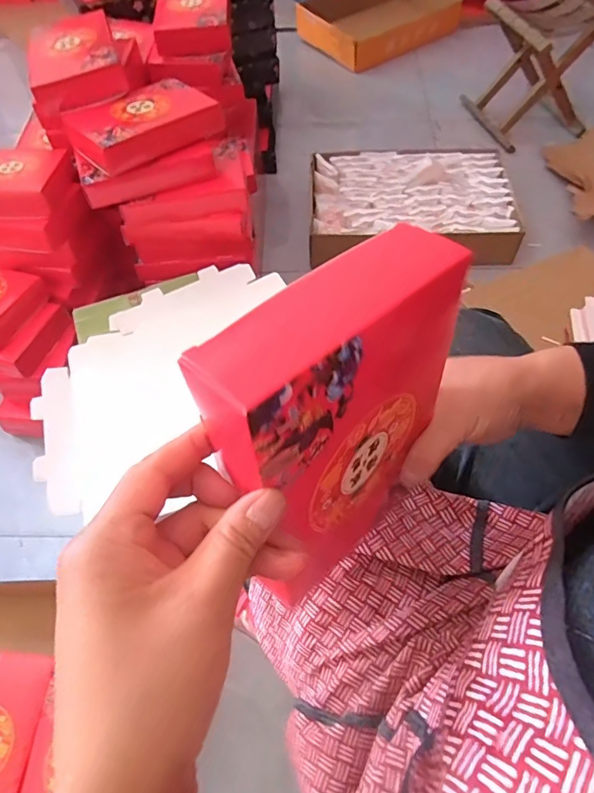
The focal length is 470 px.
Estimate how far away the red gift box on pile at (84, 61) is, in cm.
72.8
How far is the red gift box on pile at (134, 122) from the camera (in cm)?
71.1
